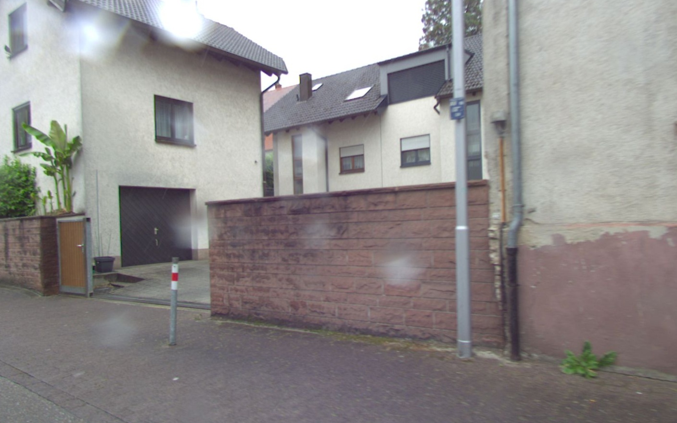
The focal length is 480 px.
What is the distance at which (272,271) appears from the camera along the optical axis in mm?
6428

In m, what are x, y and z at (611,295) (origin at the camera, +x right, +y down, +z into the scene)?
(2.27, 0.68, 4.10)

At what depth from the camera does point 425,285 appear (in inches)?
205

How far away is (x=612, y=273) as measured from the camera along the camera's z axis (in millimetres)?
4135

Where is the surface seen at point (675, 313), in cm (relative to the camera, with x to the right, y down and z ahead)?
(261, 77, 383)

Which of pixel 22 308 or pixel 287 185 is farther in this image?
pixel 287 185

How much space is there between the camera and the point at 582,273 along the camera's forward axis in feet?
13.9

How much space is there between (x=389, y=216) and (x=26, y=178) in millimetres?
12318

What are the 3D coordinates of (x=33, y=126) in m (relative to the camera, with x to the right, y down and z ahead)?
(-9.21, -2.50, 14.15)

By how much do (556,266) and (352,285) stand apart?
87.9 inches

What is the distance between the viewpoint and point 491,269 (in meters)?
4.85

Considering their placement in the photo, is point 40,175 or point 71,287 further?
point 40,175

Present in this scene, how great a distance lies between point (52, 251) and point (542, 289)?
9.95m

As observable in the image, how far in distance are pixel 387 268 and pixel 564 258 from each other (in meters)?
1.85

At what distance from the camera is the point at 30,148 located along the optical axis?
43.6 feet

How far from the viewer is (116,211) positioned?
1217 centimetres

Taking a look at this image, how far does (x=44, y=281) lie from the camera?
10.1 m

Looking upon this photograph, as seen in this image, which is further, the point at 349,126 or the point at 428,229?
the point at 349,126

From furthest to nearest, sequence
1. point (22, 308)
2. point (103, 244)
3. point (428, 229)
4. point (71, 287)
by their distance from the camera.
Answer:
point (103, 244), point (71, 287), point (22, 308), point (428, 229)

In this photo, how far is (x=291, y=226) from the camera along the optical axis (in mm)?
6264

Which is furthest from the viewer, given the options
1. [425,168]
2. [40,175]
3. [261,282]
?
[425,168]

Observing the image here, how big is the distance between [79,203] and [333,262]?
862cm

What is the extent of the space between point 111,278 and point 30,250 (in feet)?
6.06
